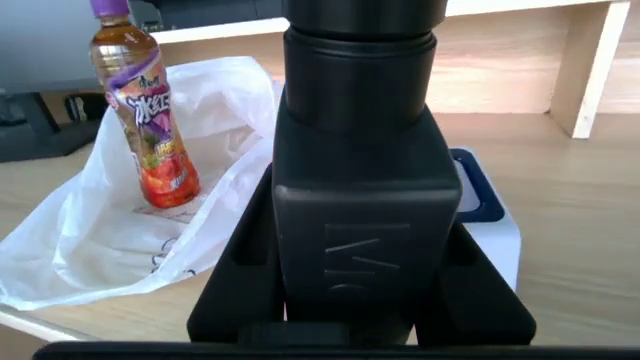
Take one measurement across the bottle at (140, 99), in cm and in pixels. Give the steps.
Actual size ≈ 5.4 cm
Opposite edges: (115, 110), (169, 89)
Size in pixels = √((169 − 115)² + (110 − 89)²) = 58 px
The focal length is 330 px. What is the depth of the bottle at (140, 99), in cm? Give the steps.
Depth = focal length × actual size / size in pixels = 330 × 5.4 / 58 = 30.7 cm
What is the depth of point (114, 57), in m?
0.297
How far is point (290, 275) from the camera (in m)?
0.072
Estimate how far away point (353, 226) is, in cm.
6.2
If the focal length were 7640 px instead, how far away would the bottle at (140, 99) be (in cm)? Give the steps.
Depth = focal length × actual size / size in pixels = 7640 × 5.4 / 58 = 711.3 cm
